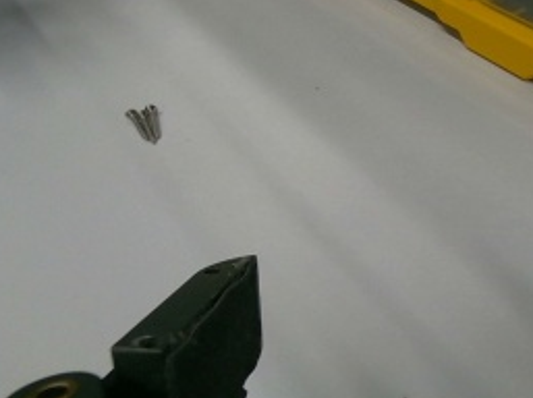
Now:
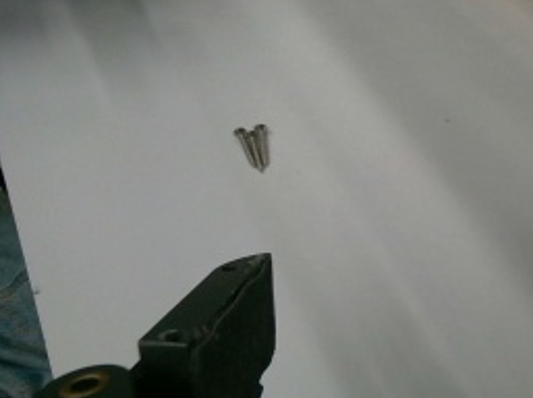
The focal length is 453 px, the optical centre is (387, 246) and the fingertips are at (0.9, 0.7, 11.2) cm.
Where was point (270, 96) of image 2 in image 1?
[159, 83]
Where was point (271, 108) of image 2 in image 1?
[159, 92]
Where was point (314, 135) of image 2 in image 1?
[201, 110]
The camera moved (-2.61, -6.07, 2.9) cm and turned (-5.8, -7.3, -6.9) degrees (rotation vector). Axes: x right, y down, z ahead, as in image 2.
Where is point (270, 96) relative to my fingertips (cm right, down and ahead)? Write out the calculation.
Match in image 1: (159, 83)
Lens distortion: small
Corrected for the turn = (159, 83) rotated by (5.8, 7.3, 6.9) degrees = (242, 16)
Disparity in y = 16 − 96 = -80 px
Pixels from centre = 16 − 246 = -230 px
Depth = (focal length × move down − pixels from centre × move ahead) ÷ disparity = (453 × (-6.07) − (-230) × 2.9) ÷ (-80) = (-2749.71 − (-667)) ÷ (-80) = -2082.71 ÷ (-80) = 26.0 cm
Right of the camera = (x − centre x) × depth ÷ focal length = (270 − 387) × 26.0 ÷ 453 = -6.7 cm
Down from the camera = (y − centre y) × depth ÷ focal length = (96 − 246) × 26.0 ÷ 453 = -8.6 cm
Offset = (right, down, depth) − fingertips = (-6.7, -8.6, 26.0) − (0.9, 0.7, 11.2) = (-7.6, -9.3, 14.8) cm
Between the fingers? no
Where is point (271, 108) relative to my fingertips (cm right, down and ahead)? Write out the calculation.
Match in image 1: (159, 92)
Lens distortion: small
Corrected for the turn = (159, 92) rotated by (5.8, 7.3, 6.9) degrees = (242, 25)
Disparity in y = 25 − 108 = -83 px
Pixels from centre = 25 − 246 = -221 px
Depth = (focal length × move down − pixels from centre × move ahead) ÷ disparity = (453 × (-6.07) − (-221) × 2.9) ÷ (-83) = (-2749.71 − (-640.9)) ÷ (-83) = -2108.81 ÷ (-83) = 25.4 cm
Right of the camera = (x − centre x) × depth ÷ focal length = (271 − 387) × 25.4 ÷ 453 = -6.5 cm
Down from the camera = (y − centre y) × depth ÷ focal length = (108 − 246) × 25.4 ÷ 453 = -7.7 cm
Offset = (right, down, depth) − fingertips = (-6.5, -7.7, 25.4) − (0.9, 0.7, 11.2) = (-7.4, -8.4, 14.2) cm
Between the fingers? no
